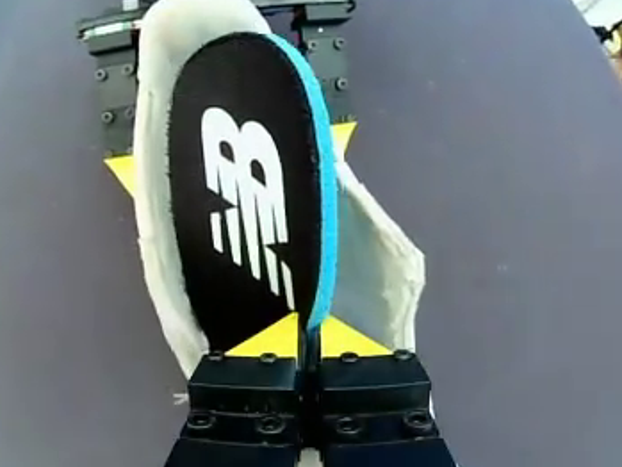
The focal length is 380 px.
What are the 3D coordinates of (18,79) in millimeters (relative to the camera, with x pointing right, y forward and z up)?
(-224, 205, 105)

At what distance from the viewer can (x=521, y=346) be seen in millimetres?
214

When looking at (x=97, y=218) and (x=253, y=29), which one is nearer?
(x=253, y=29)

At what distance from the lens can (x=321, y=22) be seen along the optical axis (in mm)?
158

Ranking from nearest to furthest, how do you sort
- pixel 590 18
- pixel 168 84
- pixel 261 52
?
pixel 261 52, pixel 168 84, pixel 590 18

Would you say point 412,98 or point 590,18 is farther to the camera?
point 590,18

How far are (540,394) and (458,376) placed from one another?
73 mm

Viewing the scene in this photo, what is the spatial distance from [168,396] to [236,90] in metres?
0.17

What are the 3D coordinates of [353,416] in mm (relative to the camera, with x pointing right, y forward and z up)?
(9, 78, -42)

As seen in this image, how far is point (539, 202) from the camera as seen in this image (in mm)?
235

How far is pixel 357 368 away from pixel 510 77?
0.27 meters

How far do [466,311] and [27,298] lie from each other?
26.7cm

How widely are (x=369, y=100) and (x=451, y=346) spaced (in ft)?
0.54

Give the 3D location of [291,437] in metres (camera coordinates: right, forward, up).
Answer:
(-0.004, 0.073, -0.044)

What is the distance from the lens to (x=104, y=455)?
171 mm

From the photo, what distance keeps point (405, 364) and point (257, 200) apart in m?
0.06

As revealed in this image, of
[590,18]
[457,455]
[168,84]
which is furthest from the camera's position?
[590,18]

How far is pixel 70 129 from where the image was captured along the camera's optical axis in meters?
0.20

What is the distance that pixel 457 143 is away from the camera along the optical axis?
0.23m

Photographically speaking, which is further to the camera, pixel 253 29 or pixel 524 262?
pixel 524 262

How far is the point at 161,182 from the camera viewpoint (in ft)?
0.42

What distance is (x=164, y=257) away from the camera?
0.416 ft

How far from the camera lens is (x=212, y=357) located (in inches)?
3.54
